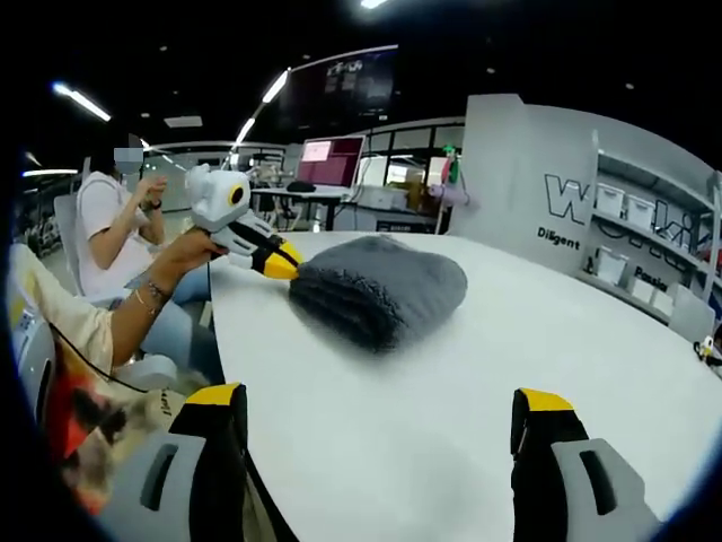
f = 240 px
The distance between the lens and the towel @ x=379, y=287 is 0.7 ft.
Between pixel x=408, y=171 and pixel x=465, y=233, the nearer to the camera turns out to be pixel x=465, y=233.
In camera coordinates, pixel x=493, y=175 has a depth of 7.7 ft.
